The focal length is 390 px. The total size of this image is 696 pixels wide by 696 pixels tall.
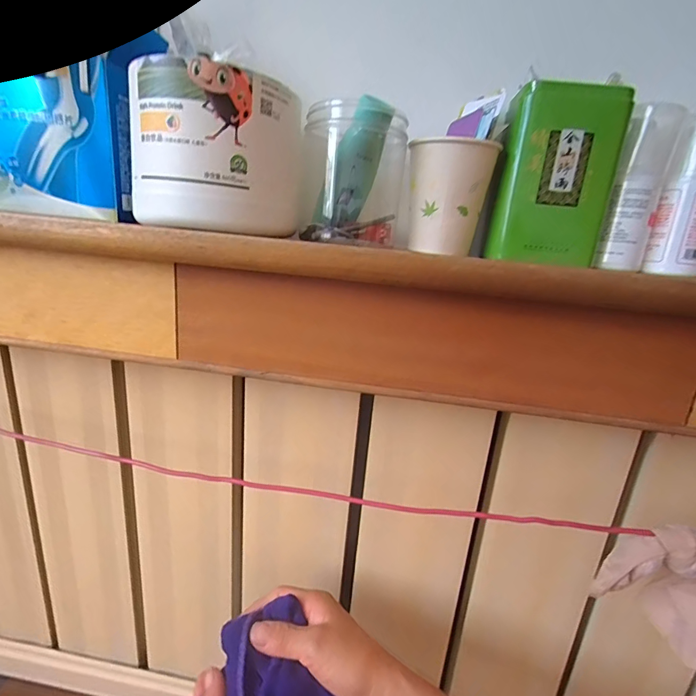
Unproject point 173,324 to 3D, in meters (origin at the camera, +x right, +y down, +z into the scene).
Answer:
(-0.135, -0.018, 0.303)

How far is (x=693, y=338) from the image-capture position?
0.828ft

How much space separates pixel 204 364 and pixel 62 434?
22.2cm

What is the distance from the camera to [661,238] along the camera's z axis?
0.311 m

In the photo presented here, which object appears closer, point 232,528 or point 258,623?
point 258,623

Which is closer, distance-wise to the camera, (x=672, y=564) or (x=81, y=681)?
(x=672, y=564)

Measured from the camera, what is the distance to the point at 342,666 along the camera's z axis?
11.66 inches

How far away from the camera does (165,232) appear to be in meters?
0.260

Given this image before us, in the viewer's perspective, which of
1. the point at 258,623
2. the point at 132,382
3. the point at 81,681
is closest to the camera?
the point at 258,623

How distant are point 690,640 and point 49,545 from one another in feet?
2.015

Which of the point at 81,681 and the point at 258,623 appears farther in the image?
the point at 81,681

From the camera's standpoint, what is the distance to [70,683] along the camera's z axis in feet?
1.643

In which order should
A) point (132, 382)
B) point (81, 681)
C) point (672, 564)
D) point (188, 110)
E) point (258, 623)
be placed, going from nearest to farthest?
point (188, 110) → point (672, 564) → point (258, 623) → point (132, 382) → point (81, 681)

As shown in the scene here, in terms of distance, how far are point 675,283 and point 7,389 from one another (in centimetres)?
56.7

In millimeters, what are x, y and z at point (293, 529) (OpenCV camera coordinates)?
(-56, 186, 403)

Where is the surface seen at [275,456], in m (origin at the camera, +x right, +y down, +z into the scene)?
(-0.071, 0.106, 0.383)

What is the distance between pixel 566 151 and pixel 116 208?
0.357 meters

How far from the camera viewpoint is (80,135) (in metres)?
0.310

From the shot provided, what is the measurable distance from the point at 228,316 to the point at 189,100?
0.140m

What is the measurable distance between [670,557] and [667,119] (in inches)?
12.54

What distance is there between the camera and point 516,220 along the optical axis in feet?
1.013

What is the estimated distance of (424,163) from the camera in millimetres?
307

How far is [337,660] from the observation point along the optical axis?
29.8 centimetres
